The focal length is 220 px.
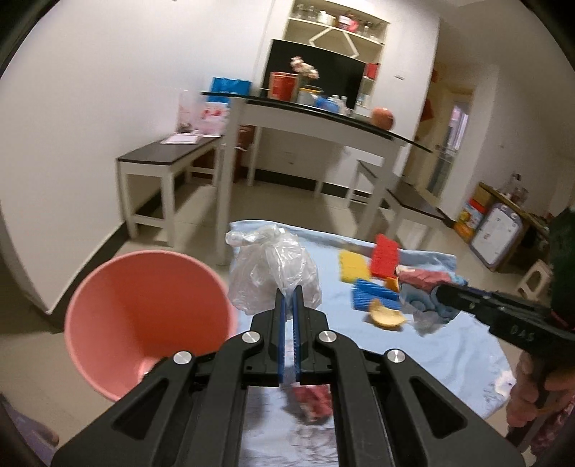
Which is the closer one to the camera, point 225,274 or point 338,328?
point 338,328

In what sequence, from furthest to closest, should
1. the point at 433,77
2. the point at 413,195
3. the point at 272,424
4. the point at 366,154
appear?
1. the point at 433,77
2. the point at 366,154
3. the point at 413,195
4. the point at 272,424

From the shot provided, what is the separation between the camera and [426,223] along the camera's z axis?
1014 millimetres

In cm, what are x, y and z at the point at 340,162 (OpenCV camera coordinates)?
(47.2, -67.9, 189.9)

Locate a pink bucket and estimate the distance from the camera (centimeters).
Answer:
(144, 316), 30.5 centimeters

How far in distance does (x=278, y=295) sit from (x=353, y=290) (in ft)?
0.892

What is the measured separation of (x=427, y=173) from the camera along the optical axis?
292.4cm

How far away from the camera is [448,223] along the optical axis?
235.0 centimetres

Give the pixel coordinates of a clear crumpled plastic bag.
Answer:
(273, 269)

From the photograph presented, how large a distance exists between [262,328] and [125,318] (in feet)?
1.069

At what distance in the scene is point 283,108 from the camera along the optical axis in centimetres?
64.8

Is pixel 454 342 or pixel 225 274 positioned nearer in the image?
pixel 454 342

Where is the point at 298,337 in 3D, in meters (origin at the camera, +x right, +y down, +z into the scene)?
(0.004, 0.040, 0.080)

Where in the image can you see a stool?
(536,277)

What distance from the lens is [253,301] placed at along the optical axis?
13.4 cm

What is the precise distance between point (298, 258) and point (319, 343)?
62 millimetres

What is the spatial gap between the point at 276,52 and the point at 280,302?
170.7cm

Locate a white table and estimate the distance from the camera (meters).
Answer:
[323,122], 0.679 meters

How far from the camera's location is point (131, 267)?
0.265 meters

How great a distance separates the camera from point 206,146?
1192mm

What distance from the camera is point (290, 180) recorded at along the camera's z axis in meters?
1.981
